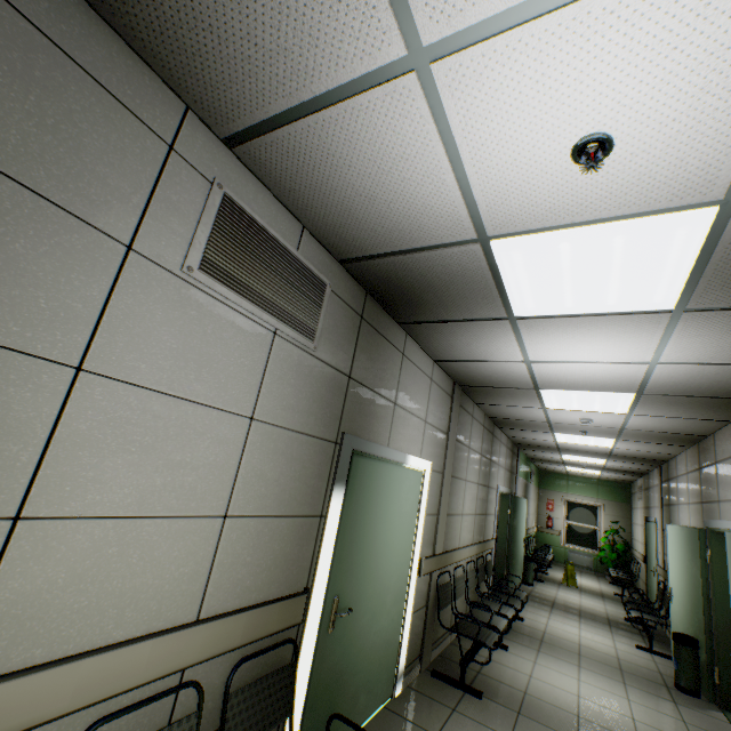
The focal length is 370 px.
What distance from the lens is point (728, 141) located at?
50.8 inches

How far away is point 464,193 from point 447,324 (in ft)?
4.99

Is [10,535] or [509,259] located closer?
[10,535]

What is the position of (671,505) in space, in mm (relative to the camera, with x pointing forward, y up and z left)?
(7188, -2751, -6008)

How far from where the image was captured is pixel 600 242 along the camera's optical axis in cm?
189

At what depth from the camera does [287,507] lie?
217 centimetres

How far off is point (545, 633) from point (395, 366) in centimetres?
572

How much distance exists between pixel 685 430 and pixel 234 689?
19.6 ft

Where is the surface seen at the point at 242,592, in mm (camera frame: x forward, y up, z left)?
(1892, -1173, 635)

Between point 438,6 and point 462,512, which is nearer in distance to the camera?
point 438,6

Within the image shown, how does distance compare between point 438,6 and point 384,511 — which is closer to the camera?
point 438,6

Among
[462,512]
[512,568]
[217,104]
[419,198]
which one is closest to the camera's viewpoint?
[217,104]

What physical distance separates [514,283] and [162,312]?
2.04 m

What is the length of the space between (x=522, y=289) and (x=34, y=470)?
2592 mm

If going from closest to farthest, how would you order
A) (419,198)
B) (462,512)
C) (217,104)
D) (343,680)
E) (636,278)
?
(217,104) → (419,198) → (636,278) → (343,680) → (462,512)

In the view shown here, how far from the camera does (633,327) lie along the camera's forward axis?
104 inches

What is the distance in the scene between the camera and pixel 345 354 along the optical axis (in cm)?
266

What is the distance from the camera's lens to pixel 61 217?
1211mm

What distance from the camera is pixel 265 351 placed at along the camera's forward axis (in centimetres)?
200

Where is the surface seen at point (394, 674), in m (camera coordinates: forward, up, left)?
(3.44, -2.91, -0.27)

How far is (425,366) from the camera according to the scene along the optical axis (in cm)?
401

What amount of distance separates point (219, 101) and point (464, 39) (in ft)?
3.23

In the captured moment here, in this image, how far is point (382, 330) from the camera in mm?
3137
